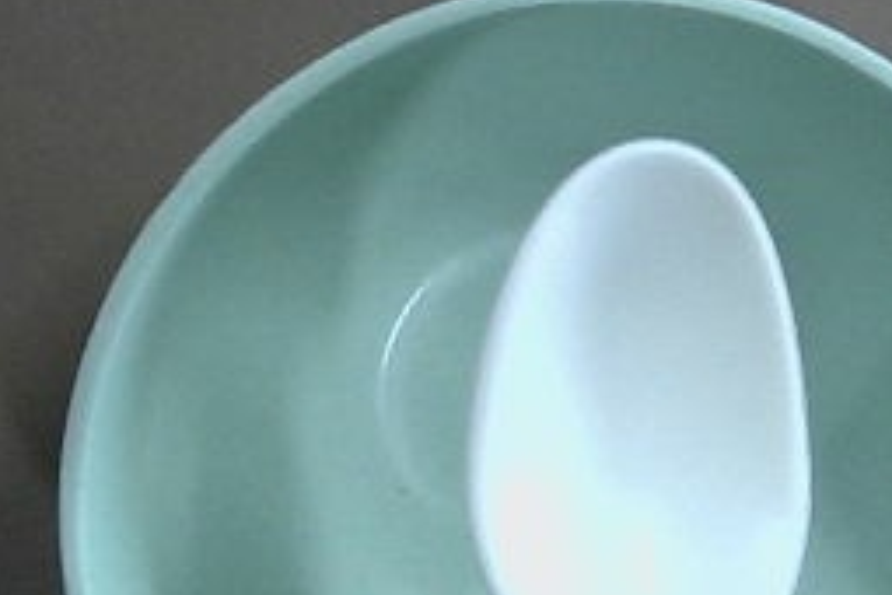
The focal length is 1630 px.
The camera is 255 mm above the table.
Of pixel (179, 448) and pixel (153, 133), pixel (179, 448) is higher.
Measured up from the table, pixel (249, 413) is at 24 mm.
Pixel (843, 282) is 25 mm above the table.
